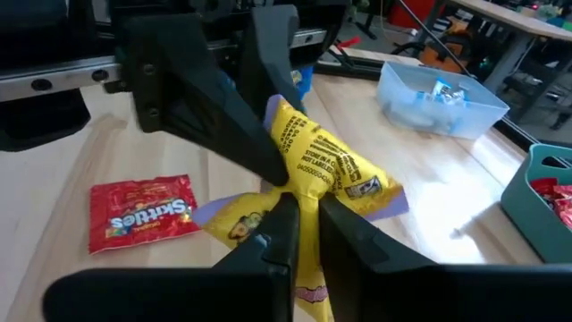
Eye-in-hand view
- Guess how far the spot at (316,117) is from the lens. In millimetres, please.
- 440 millimetres
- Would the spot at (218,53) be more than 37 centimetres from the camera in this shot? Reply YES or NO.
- NO
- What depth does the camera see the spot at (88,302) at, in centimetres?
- 3.5 centimetres
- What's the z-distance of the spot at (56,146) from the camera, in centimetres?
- 28.4 centimetres
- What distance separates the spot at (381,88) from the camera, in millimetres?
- 514 millimetres
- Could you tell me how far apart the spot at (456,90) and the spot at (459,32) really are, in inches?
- 119.3 inches
